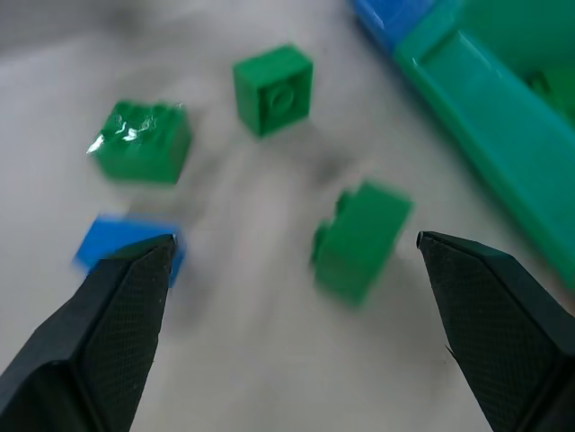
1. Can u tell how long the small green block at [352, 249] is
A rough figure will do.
44 mm
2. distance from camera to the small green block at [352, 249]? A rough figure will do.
120 mm
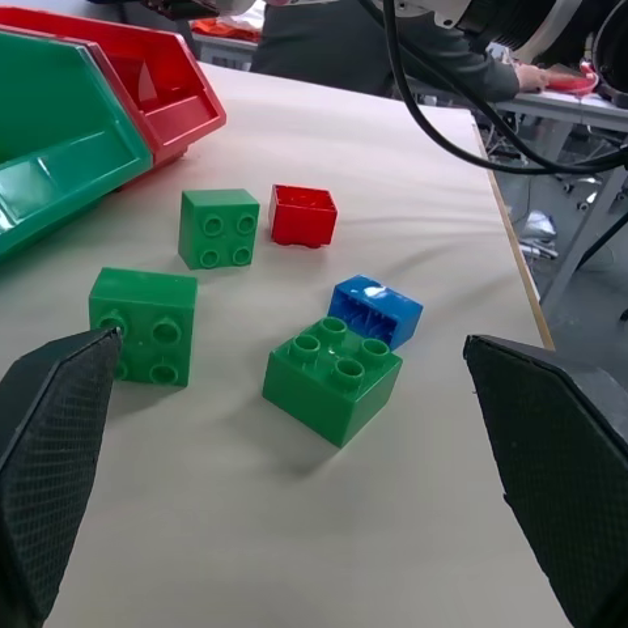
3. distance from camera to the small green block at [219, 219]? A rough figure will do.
230 mm
